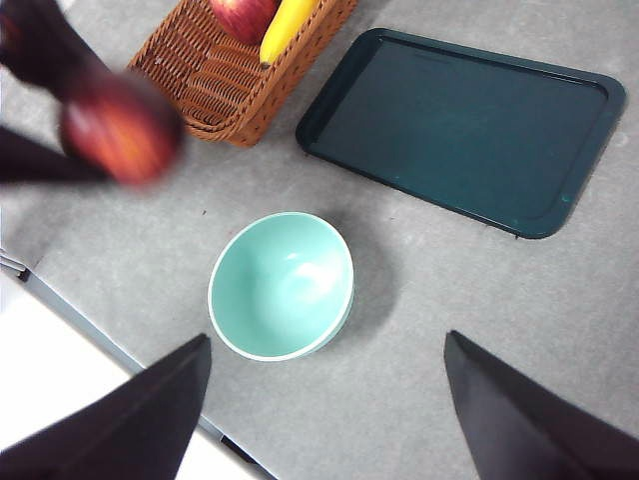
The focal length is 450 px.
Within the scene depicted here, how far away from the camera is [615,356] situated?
305 millimetres

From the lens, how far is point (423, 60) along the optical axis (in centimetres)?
45.6

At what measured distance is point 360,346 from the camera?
362mm

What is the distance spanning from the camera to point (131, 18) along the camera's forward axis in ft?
2.152

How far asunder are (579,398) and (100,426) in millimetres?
314

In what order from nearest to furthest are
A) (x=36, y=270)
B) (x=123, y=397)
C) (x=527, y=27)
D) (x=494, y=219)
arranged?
1. (x=123, y=397)
2. (x=494, y=219)
3. (x=527, y=27)
4. (x=36, y=270)

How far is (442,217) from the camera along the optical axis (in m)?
0.385

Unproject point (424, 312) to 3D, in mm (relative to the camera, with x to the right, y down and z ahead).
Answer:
(77, 59, 357)

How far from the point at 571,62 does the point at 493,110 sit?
0.082 m

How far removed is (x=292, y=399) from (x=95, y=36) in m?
0.610

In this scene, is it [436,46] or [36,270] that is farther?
[36,270]

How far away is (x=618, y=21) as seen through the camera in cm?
40.9

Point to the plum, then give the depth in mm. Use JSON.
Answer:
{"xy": [121, 126], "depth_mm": 186}

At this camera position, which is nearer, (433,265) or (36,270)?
(433,265)

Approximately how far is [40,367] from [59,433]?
455mm

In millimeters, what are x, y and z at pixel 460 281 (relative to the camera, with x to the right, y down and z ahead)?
(106, 34, 358)

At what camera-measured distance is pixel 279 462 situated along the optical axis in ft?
1.130

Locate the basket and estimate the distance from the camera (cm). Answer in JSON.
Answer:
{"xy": [215, 81], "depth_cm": 53.2}

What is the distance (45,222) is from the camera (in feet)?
1.749
